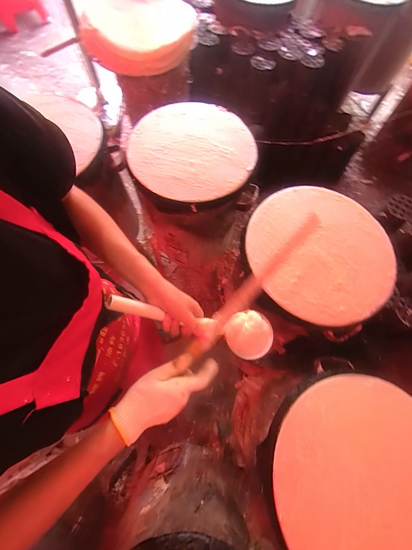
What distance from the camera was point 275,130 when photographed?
1.241m

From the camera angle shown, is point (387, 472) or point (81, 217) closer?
point (81, 217)

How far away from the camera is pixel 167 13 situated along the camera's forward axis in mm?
830

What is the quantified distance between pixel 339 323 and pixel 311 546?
40.1cm

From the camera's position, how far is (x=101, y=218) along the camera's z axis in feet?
1.199

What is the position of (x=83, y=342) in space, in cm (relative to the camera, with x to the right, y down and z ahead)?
(-14.2, 7.8, 26.2)

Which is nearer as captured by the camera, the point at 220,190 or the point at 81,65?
the point at 220,190

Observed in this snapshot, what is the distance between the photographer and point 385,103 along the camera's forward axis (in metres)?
1.727

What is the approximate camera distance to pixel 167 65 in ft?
2.598

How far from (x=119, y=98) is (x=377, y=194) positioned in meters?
1.970

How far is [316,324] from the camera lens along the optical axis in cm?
52.1

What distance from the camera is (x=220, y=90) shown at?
114.4cm

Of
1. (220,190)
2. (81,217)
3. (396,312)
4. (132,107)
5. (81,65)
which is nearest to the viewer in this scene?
(81,217)

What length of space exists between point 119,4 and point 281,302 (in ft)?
4.120

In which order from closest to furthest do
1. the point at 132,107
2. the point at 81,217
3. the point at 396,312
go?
the point at 81,217
the point at 396,312
the point at 132,107

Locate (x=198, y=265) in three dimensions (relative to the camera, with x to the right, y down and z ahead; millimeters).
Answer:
(-33, -45, 1063)

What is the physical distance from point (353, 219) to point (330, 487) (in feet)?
1.967

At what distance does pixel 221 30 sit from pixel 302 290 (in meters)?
1.256

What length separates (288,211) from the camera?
60.7 cm

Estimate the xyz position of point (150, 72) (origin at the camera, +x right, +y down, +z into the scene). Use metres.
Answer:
(-0.191, -0.703, 0.787)

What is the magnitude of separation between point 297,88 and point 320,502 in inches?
56.29

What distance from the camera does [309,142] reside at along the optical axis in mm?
1036

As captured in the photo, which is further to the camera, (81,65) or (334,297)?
(81,65)
